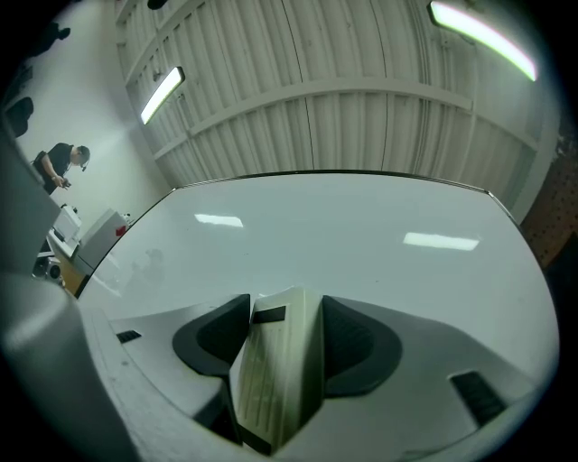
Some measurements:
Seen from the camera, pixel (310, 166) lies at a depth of 144 cm.
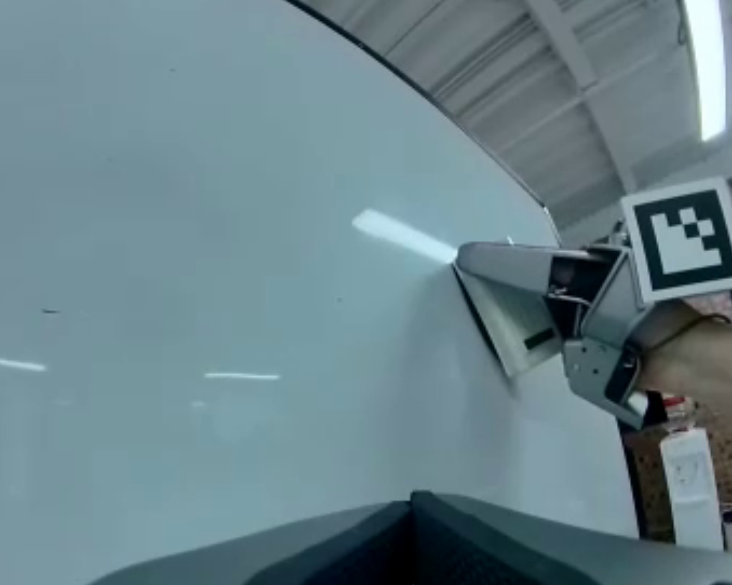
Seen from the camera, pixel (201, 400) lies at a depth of 11 cm.
